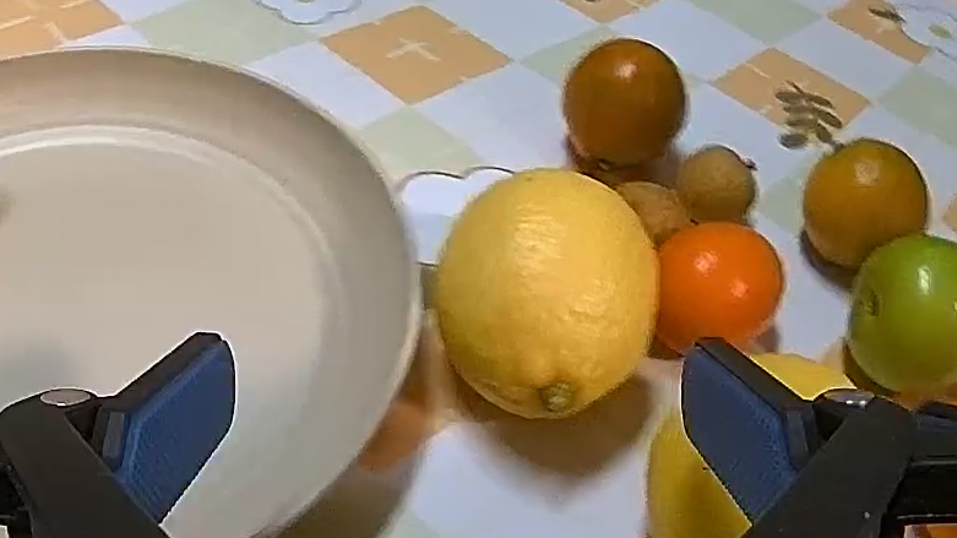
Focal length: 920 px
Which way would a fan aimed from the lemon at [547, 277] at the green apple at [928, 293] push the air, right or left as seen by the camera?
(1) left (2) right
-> (2)
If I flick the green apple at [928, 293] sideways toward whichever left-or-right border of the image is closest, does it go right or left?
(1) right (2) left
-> (1)
